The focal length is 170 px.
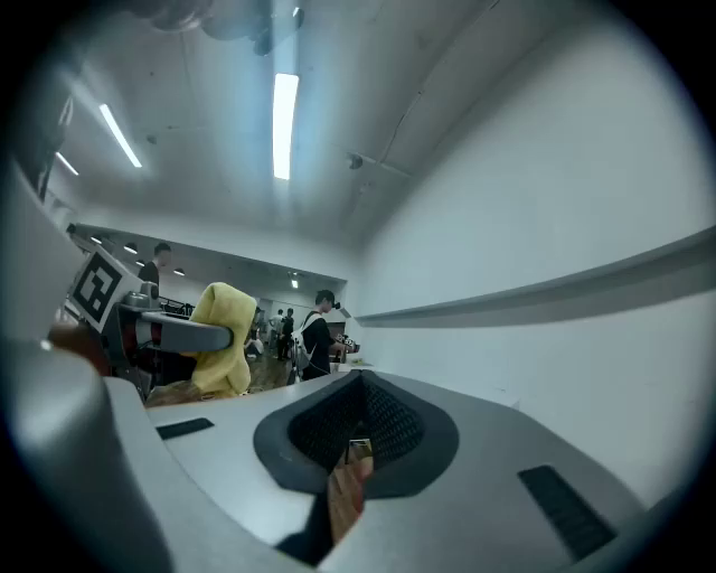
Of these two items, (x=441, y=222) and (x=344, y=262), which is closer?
(x=441, y=222)

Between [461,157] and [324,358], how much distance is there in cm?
213.3

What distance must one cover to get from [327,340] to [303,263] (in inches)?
68.69

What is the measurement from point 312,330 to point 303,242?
1.958 m

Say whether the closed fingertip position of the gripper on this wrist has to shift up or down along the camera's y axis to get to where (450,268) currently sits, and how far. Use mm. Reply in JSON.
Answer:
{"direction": "up", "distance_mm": 175}

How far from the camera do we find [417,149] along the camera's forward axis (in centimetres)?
144.3

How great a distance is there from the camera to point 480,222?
0.834 m

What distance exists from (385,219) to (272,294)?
142.31 inches

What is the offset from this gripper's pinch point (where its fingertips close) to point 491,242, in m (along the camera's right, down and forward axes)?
(0.706, -0.289, 0.645)

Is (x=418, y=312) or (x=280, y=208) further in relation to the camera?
(x=280, y=208)

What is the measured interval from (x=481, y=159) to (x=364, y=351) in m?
2.623

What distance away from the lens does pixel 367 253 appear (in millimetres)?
2848

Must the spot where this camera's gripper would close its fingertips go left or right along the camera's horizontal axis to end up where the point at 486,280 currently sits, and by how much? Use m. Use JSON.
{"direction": "right", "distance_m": 0.662}

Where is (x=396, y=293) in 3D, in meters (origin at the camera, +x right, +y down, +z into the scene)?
(0.361, 0.073, 1.658)

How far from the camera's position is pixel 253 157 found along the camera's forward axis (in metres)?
1.668

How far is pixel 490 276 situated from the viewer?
2.423 ft

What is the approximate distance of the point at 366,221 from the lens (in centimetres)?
287.0

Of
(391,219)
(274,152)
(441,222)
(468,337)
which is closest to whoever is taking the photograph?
(468,337)

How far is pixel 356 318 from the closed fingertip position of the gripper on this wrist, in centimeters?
277.5

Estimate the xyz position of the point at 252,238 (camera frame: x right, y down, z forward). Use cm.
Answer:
(-191.4, -84.4, 263.8)

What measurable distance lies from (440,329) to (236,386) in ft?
4.287

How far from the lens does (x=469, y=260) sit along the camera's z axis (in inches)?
35.07

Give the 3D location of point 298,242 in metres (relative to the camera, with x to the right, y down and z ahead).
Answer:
(-1.137, -0.809, 2.930)

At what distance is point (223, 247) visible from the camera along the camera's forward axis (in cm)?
240.7

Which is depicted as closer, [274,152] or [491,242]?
[491,242]

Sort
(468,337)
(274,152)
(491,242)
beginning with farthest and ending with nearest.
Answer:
1. (274,152)
2. (468,337)
3. (491,242)

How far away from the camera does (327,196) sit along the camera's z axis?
2.390 meters
